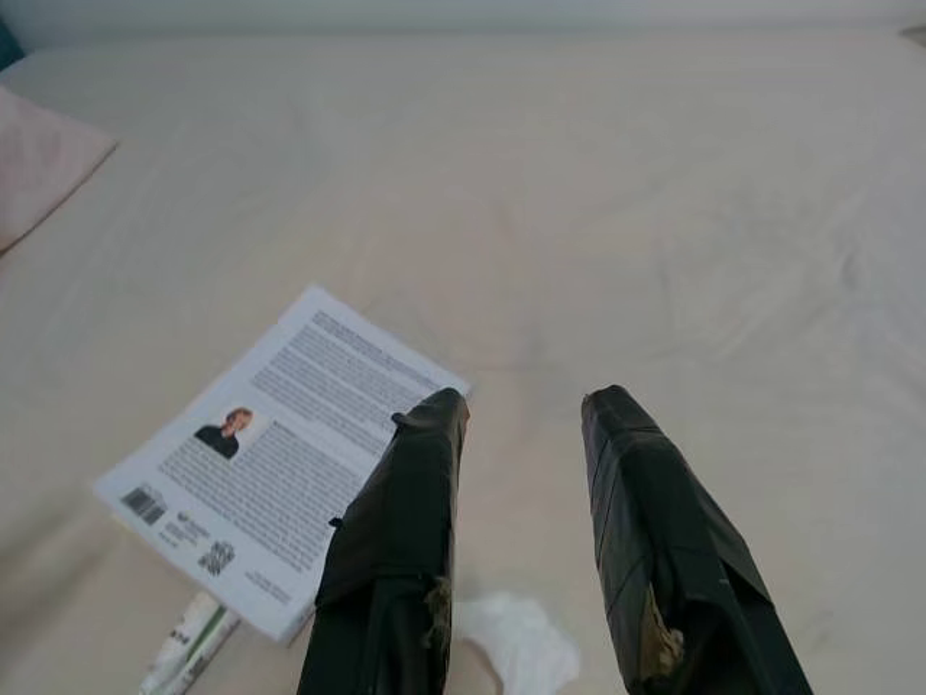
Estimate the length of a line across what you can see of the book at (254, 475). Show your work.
Real size ≈ 20.0 cm
Endpoints: (185, 574), (366, 319)
Apparent size = sqrt((366 - 185)^2 + (574 - 319)^2) = 313 px
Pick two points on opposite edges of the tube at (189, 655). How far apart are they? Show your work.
Real size ≈ 2.6 cm
Endpoints: (166, 638), (204, 667)
Apparent size = sqrt((204 - 166)^2 + (667 - 638)^2) = 48 px
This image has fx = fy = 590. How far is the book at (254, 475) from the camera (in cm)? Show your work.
Distance from the camera = focal length * real size / apparent size = 590 * 20.0 / 313 = 37.7 cm
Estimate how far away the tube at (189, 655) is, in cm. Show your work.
Distance from the camera = focal length * real size / apparent size = 590 * 2.6 / 48 = 32.0 cm
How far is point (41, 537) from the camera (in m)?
0.377
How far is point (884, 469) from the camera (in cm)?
35.4
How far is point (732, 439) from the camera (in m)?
0.377
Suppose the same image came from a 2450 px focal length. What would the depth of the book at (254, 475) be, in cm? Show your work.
Distance from the camera = focal length * real size / apparent size = 2450 * 20.0 / 313 = 156.5 cm
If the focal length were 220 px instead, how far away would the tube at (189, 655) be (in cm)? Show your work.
Distance from the camera = focal length * real size / apparent size = 220 * 2.6 / 48 = 11.9 cm
